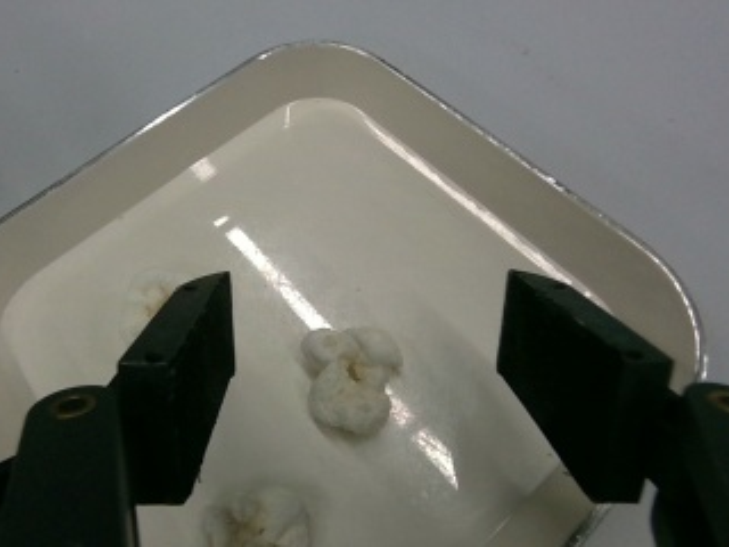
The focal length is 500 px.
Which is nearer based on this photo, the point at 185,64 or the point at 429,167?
the point at 429,167

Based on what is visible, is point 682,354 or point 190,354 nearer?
point 190,354

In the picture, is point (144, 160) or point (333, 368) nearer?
point (333, 368)

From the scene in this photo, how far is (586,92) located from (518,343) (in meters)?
0.118

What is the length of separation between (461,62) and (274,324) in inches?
4.61

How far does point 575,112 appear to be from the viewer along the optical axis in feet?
0.552

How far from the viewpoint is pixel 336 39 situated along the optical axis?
0.614ft

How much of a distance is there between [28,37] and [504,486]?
0.238m

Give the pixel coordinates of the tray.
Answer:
(479, 126)

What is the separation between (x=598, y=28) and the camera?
0.187 meters

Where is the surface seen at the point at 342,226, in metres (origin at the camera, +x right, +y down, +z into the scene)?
(-0.007, -0.014, 0.147)

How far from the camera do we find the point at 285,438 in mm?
119

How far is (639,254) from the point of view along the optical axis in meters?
0.123

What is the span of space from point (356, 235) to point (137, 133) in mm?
72

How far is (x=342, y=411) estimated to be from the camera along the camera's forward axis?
0.376 ft

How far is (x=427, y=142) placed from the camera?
0.500 ft

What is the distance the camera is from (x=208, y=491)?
0.113 metres

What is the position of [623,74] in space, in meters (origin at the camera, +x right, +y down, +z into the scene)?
(0.088, -0.068, 0.176)
